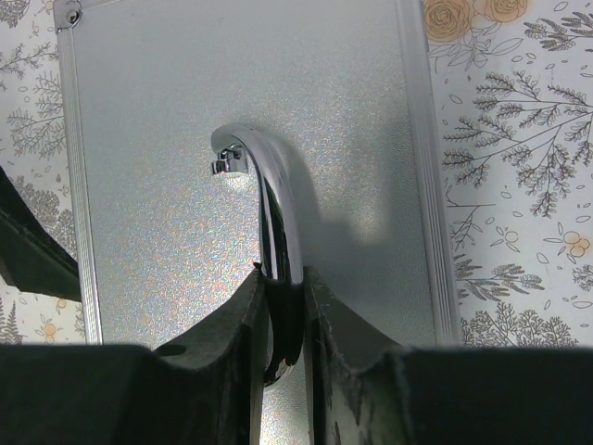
(1) Estimate the camera's range to the chrome handle at pixel (266, 185).
A) 224 mm
B) 84 mm
C) 52 mm
D) 138 mm
Solution: D) 138 mm
(2) distance camera pixel (23, 329)
A) 247 mm
B) 383 mm
Solution: B) 383 mm
(3) Need depth of pixel (424, 185) from the camera.
A) 91 mm
B) 141 mm
C) 38 mm
D) 59 mm
Solution: B) 141 mm
(4) Who's closer to the camera, pixel (34, 31) or pixel (218, 184)?
A) pixel (34, 31)
B) pixel (218, 184)
Solution: B) pixel (218, 184)
(5) quick q: pixel (69, 247) farther from cam than pixel (19, 270)?
A) No
B) Yes
Solution: B) Yes
